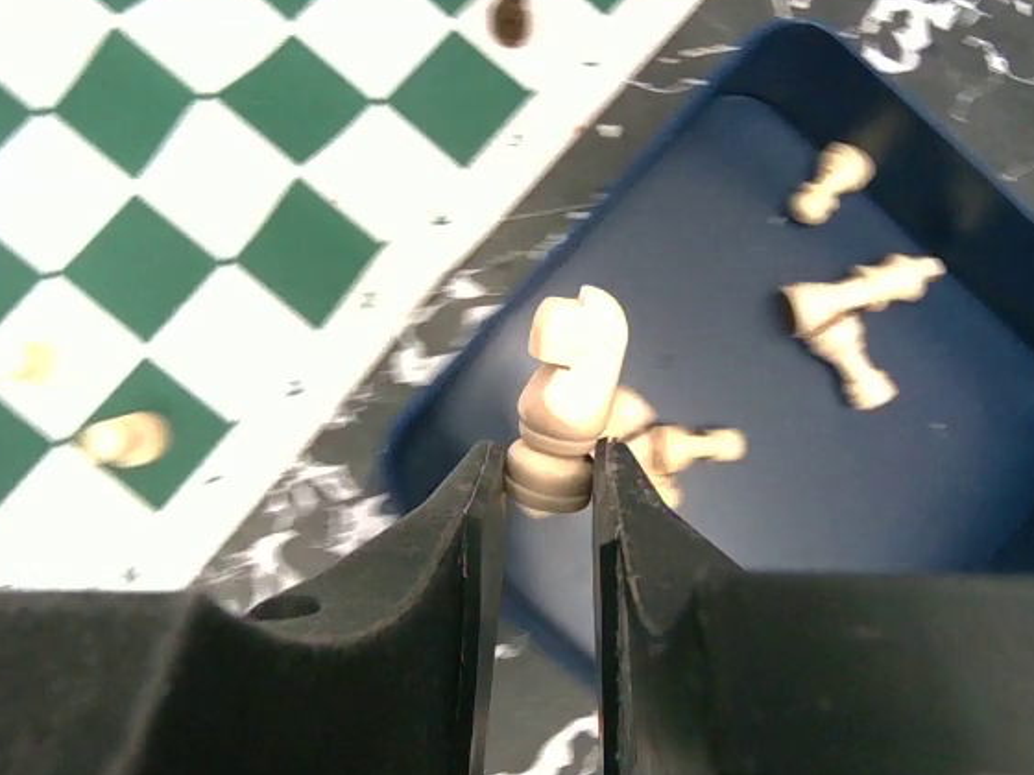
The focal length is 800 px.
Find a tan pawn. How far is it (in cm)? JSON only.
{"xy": [846, 170], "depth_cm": 26.7}
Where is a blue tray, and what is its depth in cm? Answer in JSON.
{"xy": [1027, 465], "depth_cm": 28.3}
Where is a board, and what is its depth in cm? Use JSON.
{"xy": [172, 111], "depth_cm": 25.4}
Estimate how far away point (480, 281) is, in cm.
26.5
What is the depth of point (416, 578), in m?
0.082
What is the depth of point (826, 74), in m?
0.245
